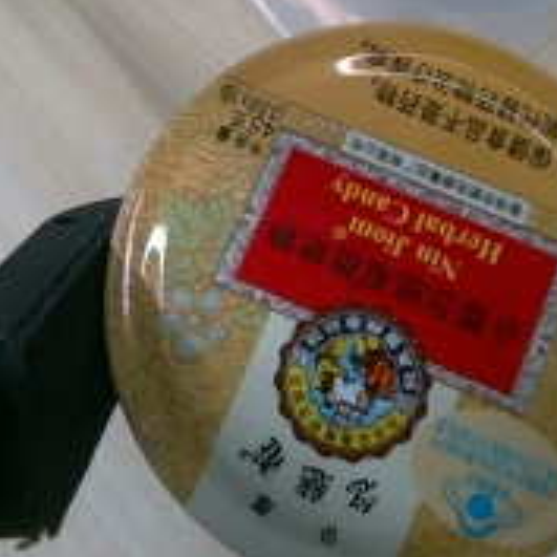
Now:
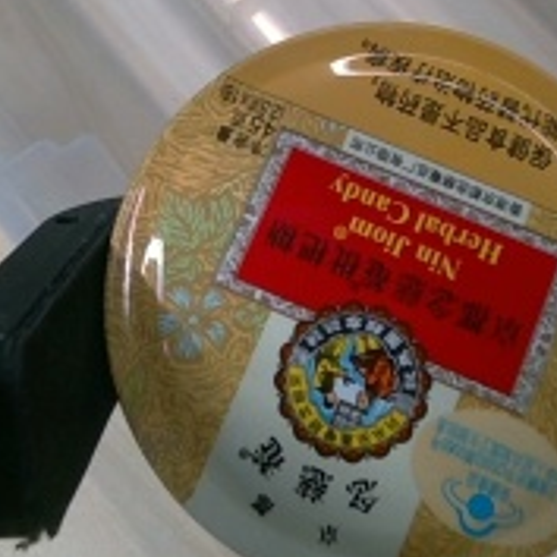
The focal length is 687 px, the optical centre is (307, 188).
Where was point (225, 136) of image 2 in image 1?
moved
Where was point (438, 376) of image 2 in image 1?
moved
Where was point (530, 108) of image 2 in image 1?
moved
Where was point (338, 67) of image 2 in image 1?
moved
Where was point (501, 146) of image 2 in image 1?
moved
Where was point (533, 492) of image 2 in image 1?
moved
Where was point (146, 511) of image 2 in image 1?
hidden
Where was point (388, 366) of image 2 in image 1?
moved
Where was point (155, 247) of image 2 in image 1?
moved
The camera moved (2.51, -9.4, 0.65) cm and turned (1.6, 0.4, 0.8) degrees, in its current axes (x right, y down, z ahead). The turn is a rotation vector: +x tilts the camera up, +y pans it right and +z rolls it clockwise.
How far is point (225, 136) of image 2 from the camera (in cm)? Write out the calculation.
Match in image 1: it moved, so can't triangulate
Depth ≈ 8.0 cm
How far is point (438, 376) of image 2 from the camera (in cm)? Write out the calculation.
Match in image 1: it moved, so can't triangulate
Depth ≈ 7.7 cm
